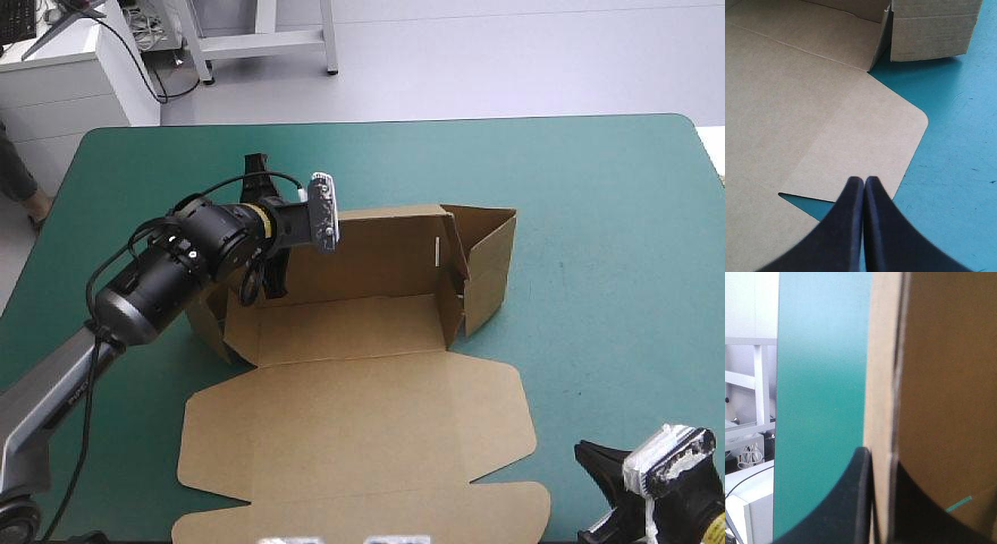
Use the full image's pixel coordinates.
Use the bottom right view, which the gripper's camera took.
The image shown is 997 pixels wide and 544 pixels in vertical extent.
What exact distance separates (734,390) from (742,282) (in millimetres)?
720

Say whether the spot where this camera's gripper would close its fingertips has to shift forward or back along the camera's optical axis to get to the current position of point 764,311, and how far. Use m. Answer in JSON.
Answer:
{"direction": "forward", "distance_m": 1.613}

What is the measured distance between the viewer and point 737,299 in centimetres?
195.0

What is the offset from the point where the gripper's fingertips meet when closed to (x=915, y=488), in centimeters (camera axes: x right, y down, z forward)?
(1.0, -0.2, -3.7)

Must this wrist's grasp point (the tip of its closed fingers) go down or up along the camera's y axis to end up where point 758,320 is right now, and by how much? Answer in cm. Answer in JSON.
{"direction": "up", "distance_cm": 58.7}

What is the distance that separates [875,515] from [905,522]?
3.4cm

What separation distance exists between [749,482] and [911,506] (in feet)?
4.285

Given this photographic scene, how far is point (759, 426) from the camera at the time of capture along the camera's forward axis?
1.391 metres

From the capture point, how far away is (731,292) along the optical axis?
6.548 feet

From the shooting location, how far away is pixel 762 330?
178.3cm

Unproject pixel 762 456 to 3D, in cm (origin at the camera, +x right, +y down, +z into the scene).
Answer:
(-53.3, 26.2, 156.8)

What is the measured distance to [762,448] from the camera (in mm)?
1563

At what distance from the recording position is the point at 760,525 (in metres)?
1.155

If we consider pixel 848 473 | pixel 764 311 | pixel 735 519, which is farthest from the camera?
pixel 764 311

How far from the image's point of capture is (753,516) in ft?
3.694

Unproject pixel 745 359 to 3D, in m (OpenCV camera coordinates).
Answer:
(-0.745, -0.311, 1.834)

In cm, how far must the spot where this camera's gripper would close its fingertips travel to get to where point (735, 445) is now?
146.8

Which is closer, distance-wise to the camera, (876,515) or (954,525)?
(954,525)

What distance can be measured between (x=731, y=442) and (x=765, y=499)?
0.429m

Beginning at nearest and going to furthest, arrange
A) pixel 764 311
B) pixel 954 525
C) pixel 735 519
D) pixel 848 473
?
pixel 954 525 → pixel 848 473 → pixel 735 519 → pixel 764 311

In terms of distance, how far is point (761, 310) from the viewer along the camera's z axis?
1759mm

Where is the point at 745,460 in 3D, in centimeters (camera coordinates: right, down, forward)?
(-66.2, 30.2, 166.1)

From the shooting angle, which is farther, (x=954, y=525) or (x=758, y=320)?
(x=758, y=320)

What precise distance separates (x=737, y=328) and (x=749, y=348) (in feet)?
1.072

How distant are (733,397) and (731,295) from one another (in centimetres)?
73.6

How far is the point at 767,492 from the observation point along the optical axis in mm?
1169

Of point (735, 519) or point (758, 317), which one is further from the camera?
point (758, 317)
